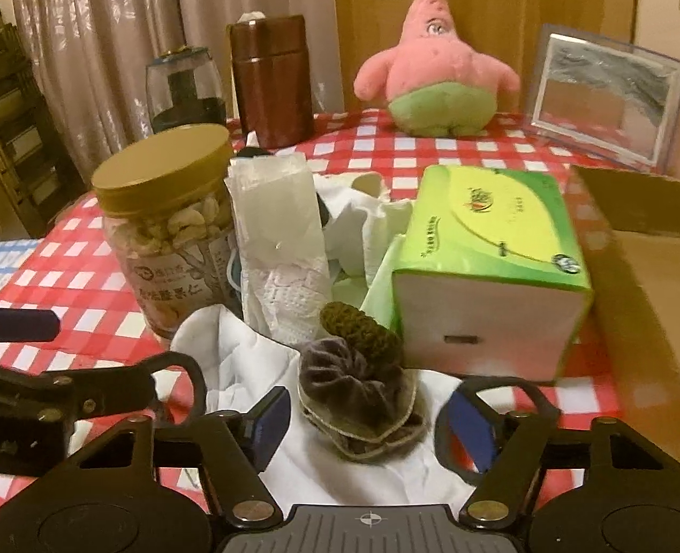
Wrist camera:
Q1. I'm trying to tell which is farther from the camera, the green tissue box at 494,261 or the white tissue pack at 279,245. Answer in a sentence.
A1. Seen from the camera, of the green tissue box at 494,261 and the white tissue pack at 279,245 the further one is the white tissue pack.

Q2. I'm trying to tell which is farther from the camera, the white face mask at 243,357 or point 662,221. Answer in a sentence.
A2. Seen from the camera, of the white face mask at 243,357 and point 662,221 the further one is point 662,221.

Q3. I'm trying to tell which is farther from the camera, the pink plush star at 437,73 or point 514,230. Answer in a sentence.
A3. Seen from the camera, of the pink plush star at 437,73 and point 514,230 the further one is the pink plush star at 437,73.

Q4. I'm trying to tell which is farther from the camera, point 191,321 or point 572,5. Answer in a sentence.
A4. Seen from the camera, of point 191,321 and point 572,5 the further one is point 572,5.

